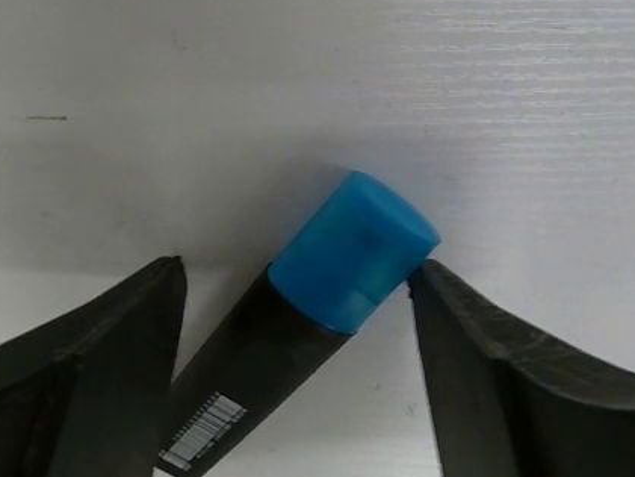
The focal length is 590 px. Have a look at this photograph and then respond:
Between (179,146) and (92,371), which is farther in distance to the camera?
(179,146)

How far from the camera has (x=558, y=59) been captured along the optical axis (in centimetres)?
12.2

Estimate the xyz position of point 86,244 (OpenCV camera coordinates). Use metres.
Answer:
(-0.058, 0.001, 0.149)

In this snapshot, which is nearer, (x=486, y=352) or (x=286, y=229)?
(x=486, y=352)

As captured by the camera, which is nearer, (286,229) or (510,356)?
(510,356)

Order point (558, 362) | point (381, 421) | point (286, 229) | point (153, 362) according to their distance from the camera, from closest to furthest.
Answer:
point (558, 362) < point (153, 362) < point (286, 229) < point (381, 421)

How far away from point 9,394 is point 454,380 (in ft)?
0.236

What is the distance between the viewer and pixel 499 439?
81mm

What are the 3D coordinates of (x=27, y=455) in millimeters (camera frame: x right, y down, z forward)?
(-35, 26, 74)

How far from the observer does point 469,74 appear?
0.409 ft

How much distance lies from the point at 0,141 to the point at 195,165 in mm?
46

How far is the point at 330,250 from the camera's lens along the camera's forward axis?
0.436 feet

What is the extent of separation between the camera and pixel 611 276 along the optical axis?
0.147m

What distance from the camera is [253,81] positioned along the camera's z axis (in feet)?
0.418

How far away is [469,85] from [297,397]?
0.098m

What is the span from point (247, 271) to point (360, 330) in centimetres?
3.4

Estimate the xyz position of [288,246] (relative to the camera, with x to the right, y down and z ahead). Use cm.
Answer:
(-0.7, 0.2, 14.2)

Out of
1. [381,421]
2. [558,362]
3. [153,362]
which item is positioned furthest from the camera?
[381,421]

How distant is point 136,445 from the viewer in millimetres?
115

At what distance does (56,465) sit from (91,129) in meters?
0.079

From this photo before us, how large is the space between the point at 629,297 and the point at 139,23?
134 millimetres

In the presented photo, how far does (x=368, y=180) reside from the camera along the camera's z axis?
13.4 cm

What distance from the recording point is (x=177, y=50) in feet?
0.410
